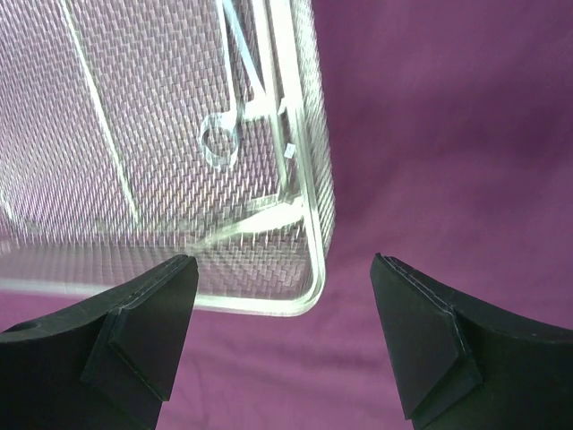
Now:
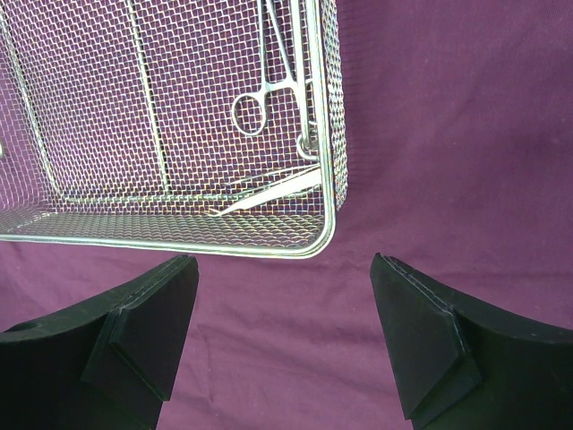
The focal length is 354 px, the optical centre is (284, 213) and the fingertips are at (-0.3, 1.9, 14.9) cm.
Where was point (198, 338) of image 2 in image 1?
[190, 364]
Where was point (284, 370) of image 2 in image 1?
[278, 392]
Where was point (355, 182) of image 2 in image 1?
[343, 213]
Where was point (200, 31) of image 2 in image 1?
[153, 39]
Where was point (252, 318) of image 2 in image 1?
[243, 344]
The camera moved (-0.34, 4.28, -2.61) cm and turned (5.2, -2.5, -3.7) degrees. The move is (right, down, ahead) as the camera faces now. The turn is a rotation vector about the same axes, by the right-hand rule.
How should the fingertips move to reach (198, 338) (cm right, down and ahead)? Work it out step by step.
Same point in image 1: (190, 364)
Lens distortion: small
Corrected for the turn = (190, 364) rotated by (-5.2, 2.5, 3.7) degrees = (192, 395)
Parallax in y = 395 - 338 = 57 px
Pixels from centre = 395 - 213 = 182 px
Depth = (focal length * move down - pixels from centre * move ahead) / parallax = (354 * 4.28 - 182 * (-2.61)) / 57 = (1515.12 - (-475.02)) / 57 = 1990.14 / 57 = 34.9 cm
Right of the camera = (x - centre x) * depth / focal length = (198 - 284) * 34.9 / 354 = -8.5 cm
Down from the camera = (y - centre y) * depth / focal length = (338 - 213) * 34.9 / 354 = 12.3 cm
From the fingertips = (right, down, depth) - fingertips = (-8.5, 12.3, 34.9) - (-0.3, 1.9, 14.9) = (-8.2, 10.4, 20.0) cm
Between the fingers? no
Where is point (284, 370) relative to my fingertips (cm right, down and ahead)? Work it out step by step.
Same point in image 1: (278, 392)
Lens distortion: small
Corrected for the turn = (278, 392) rotated by (-5.2, 2.5, 3.7) degrees = (280, 434)
Parallax in y = 434 - 370 = 64 px
Pixels from centre = 434 - 213 = 221 px
Depth = (focal length * move down - pixels from centre * move ahead) / parallax = (354 * 4.28 - 221 * (-2.61)) / 64 = (1515.12 - (-576.81)) / 64 = 2091.93 / 64 = 32.7 cm
Right of the camera = (x - centre x) * depth / focal length = (284 - 284) * 32.7 / 354 = 0.0 cm
Down from the camera = (y - centre y) * depth / focal length = (370 - 213) * 32.7 / 354 = 14.5 cm
From the fingertips = (right, down, depth) - fingertips = (0.0, 14.5, 32.7) - (-0.3, 1.9, 14.9) = (0.3, 12.6, 17.8) cm
Between the fingers? no
